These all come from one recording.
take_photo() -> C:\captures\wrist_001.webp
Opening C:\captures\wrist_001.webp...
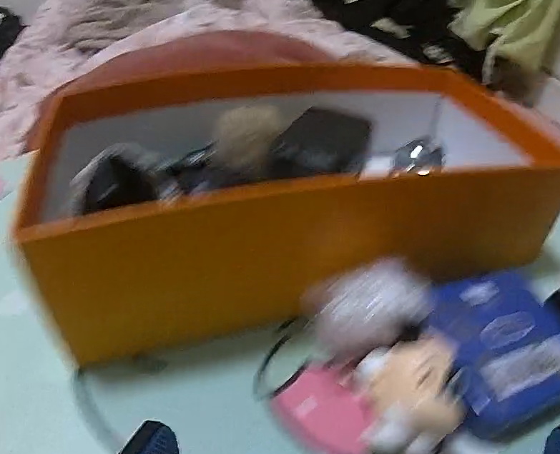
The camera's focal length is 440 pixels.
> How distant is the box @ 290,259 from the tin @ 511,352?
approx 89 millimetres
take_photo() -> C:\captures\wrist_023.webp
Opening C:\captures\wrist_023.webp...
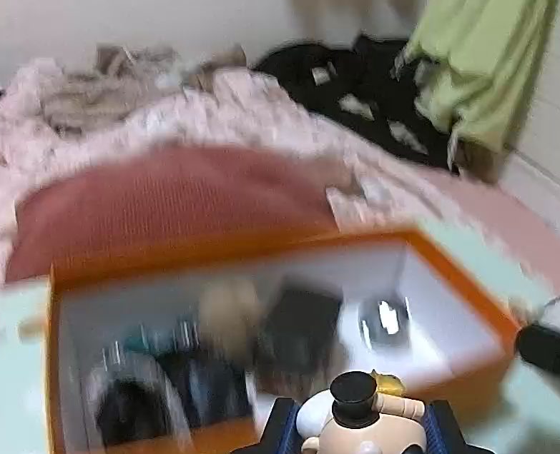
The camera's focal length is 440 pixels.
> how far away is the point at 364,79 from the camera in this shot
Its depth is about 1266 millimetres.
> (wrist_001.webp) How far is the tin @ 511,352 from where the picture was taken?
That's 142 millimetres.
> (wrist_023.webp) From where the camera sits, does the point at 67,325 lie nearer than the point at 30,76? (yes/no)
Yes.
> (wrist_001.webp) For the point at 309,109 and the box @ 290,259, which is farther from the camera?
It's the point at 309,109.
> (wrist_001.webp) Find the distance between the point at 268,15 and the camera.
Depth: 1004 millimetres.
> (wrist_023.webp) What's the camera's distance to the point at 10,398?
Looks like 217 millimetres.
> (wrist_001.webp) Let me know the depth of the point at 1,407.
It's roughly 140 millimetres from the lens.
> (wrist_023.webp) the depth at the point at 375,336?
It's 284 millimetres away.
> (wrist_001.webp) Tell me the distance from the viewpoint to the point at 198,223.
Close to 127 millimetres.
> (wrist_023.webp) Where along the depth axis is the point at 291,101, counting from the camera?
Roughly 1115 millimetres from the viewpoint.
